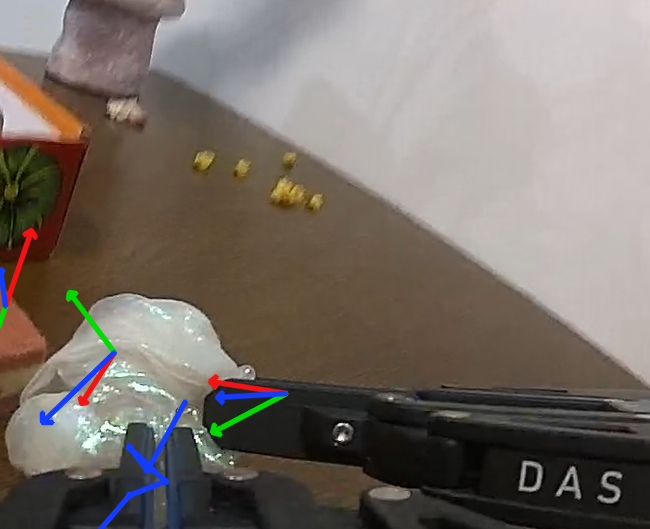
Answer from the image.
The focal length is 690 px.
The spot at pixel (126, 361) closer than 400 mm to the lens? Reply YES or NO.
YES
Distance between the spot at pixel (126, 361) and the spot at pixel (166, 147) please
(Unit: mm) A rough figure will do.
456
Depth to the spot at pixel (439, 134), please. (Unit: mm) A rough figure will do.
703
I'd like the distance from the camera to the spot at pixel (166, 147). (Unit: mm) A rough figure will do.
591
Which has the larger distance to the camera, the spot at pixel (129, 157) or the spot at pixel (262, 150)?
spot at pixel (262, 150)
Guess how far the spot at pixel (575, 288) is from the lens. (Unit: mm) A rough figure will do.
637
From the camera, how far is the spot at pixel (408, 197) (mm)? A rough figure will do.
730
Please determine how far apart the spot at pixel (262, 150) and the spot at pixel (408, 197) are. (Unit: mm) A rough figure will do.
160
